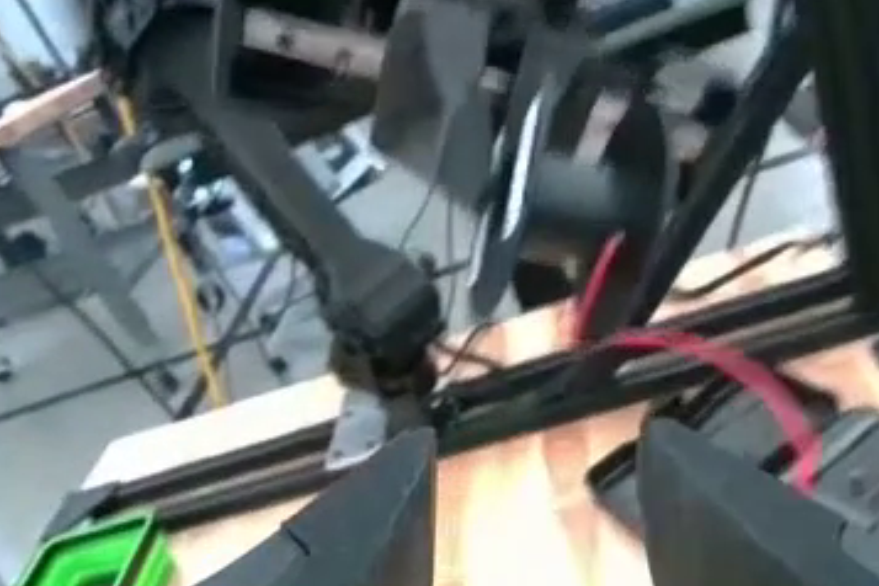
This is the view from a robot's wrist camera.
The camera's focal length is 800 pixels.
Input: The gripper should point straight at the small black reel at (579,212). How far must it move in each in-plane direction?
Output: right: 1.4 centimeters and up: 1.5 centimeters
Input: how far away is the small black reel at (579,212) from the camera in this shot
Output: 18.8 centimeters
